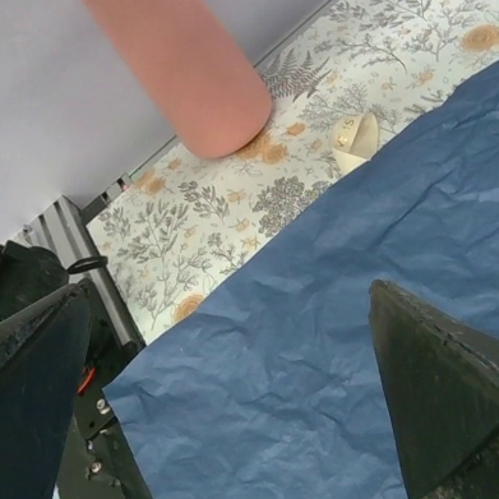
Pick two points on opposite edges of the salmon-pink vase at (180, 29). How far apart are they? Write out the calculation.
True size ≈ 10.4 cm
Edges: (129, 66), (209, 9)
Apparent size = √((209 - 129)² + (66 - 9)²) = 98 px
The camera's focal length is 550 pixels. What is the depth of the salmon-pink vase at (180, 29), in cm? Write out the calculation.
Depth = focal length × true size / apparent size = 550 × 10.4 / 98 = 58.4 cm
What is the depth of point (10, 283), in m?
0.48
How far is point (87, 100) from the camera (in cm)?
76.0
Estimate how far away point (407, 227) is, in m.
0.46
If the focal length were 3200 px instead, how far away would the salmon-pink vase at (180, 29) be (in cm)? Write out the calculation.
Depth = focal length × true size / apparent size = 3200 × 10.4 / 98 = 339.6 cm
